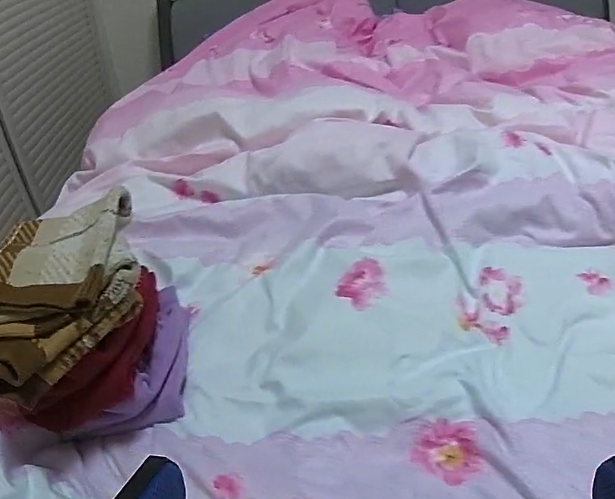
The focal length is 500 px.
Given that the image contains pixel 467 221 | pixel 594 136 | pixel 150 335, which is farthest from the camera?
pixel 594 136

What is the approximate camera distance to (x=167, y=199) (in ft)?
2.665

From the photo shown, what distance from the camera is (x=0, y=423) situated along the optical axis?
1.512 ft

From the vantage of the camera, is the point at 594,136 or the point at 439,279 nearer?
the point at 439,279

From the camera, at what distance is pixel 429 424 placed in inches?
19.23

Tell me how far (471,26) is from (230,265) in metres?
0.910

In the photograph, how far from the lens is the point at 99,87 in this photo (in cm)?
224.5

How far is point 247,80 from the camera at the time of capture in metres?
1.103

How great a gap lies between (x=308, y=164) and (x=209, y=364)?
1.123ft

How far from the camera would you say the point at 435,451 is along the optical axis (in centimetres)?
46.7

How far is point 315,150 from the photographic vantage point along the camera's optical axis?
767mm

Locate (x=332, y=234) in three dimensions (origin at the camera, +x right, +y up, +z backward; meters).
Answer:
(0.033, 0.020, -0.674)

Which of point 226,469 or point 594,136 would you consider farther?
point 594,136

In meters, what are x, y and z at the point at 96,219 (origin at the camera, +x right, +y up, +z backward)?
(-0.235, 0.038, -0.522)

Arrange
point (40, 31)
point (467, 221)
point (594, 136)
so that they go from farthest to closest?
1. point (40, 31)
2. point (594, 136)
3. point (467, 221)

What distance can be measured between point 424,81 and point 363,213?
47.3cm

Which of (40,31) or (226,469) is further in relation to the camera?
(40,31)

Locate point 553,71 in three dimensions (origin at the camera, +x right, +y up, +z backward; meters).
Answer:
(0.541, 0.428, -0.996)

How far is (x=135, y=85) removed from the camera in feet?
7.739

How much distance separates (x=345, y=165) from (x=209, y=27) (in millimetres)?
1425

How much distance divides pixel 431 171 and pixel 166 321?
419 mm

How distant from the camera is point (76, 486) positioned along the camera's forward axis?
46.2 centimetres

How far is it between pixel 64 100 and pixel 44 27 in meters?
0.340
